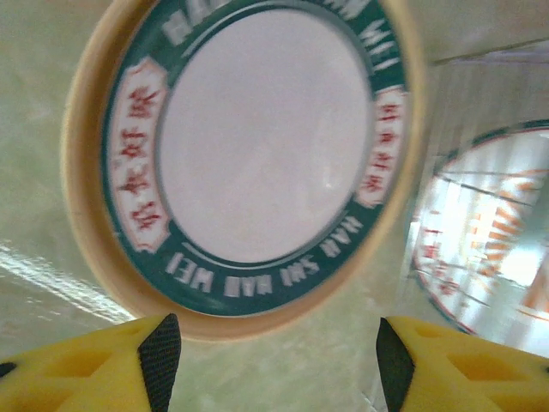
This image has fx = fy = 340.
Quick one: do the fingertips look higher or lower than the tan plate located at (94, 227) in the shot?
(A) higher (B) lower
(B) lower
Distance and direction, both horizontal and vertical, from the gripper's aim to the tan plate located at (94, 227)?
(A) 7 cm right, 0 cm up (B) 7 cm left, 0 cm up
(B) 7 cm left, 0 cm up
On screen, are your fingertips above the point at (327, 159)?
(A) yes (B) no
(B) no
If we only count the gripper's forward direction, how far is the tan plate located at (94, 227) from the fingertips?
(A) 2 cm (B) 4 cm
(B) 4 cm
